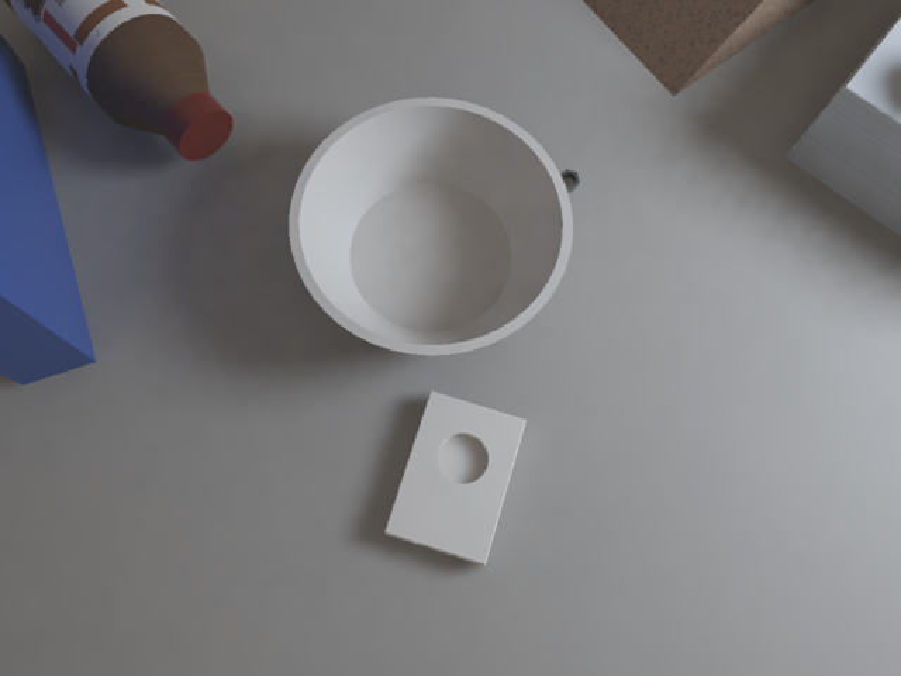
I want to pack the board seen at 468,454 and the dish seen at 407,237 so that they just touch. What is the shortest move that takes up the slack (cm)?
1.9 cm
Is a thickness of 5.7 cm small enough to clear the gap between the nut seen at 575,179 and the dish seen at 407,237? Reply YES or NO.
NO
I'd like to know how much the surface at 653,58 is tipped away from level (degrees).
47 degrees
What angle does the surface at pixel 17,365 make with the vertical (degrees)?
0 degrees
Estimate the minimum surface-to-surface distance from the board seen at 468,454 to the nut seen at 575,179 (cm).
12.1 cm
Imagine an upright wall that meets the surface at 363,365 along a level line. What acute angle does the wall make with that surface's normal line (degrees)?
0 degrees
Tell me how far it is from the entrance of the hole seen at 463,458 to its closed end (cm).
0.5 cm
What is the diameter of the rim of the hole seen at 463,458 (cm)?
2.3 cm
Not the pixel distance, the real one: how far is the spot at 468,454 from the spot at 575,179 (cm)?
15.0 cm
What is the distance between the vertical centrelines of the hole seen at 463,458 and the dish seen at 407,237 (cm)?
10.1 cm
